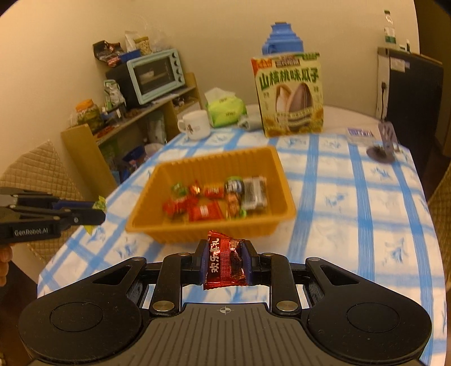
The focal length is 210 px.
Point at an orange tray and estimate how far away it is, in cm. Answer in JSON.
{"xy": [148, 218], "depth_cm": 37.9}
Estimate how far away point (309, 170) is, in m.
0.458
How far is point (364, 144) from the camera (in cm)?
49.1
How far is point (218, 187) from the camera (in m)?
0.470
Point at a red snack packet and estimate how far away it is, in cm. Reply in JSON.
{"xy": [210, 211], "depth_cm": 37.9}
